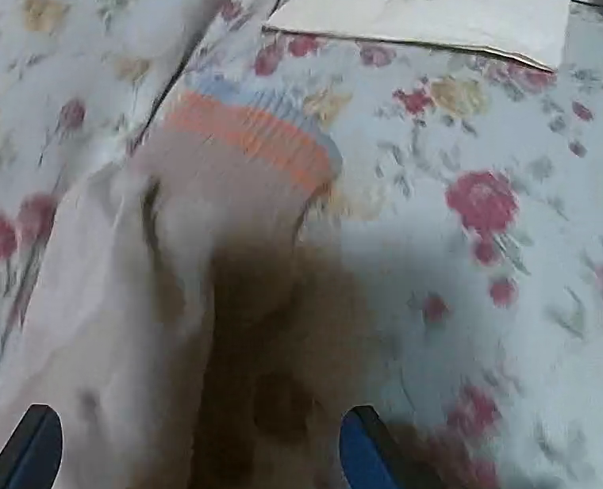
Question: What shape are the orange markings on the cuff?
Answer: They are bands that run across the cuff.

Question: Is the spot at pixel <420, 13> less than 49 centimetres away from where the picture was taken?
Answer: yep

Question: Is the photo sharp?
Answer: No, it looks somewhat blurry and grainy.

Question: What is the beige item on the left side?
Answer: It looks like a sock.

